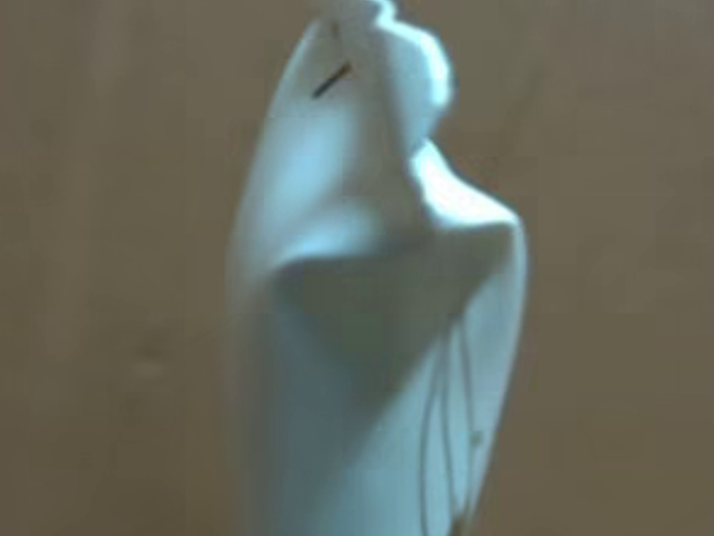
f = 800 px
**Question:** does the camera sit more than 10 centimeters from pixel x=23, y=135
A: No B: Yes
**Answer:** B

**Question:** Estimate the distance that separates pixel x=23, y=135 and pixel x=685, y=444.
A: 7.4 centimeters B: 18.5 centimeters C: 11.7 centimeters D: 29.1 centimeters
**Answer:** D

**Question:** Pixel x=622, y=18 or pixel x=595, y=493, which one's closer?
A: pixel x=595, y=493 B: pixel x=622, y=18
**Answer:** B

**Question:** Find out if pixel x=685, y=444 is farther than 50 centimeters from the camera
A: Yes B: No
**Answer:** B

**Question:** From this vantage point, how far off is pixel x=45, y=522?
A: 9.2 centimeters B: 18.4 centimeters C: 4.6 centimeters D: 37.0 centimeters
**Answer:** D

